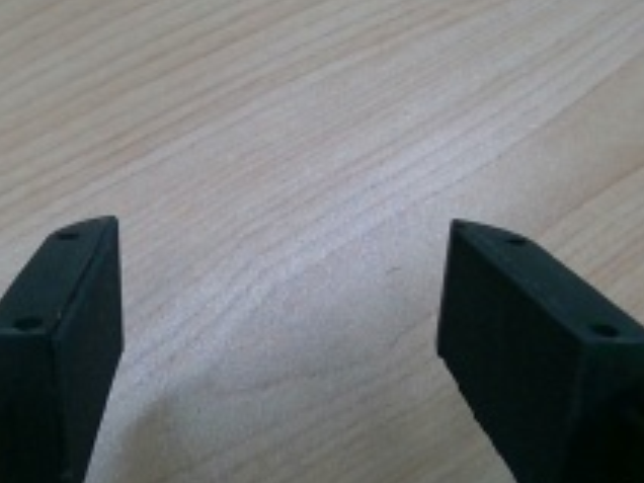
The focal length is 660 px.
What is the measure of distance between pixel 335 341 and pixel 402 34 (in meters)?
0.090

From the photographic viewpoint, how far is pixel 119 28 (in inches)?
6.62

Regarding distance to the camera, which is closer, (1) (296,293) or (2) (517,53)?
(1) (296,293)

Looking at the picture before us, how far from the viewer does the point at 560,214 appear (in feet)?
0.488

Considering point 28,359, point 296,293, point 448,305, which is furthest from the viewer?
point 296,293

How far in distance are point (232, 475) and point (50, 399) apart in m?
0.051

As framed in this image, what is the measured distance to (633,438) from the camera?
0.240ft

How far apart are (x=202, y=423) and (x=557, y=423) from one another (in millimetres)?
62

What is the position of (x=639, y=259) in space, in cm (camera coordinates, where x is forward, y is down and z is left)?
(14.4, 0.4, -6.3)

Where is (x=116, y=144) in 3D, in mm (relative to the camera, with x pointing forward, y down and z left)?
(147, -23, 48)

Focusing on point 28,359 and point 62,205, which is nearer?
point 28,359

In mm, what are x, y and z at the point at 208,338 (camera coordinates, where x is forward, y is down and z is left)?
(124, 19, 22)

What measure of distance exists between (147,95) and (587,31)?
11.5 centimetres

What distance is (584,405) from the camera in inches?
2.91

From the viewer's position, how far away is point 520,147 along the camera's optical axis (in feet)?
0.519

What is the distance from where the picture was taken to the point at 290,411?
0.389 feet

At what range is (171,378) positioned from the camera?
119 mm

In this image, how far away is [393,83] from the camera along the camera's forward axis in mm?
166

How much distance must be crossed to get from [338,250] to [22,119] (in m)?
0.082

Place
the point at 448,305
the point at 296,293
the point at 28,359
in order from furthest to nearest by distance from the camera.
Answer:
the point at 296,293, the point at 448,305, the point at 28,359

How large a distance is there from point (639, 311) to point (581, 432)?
0.071 metres

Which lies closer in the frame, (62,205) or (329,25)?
(62,205)

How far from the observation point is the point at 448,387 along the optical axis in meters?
0.124
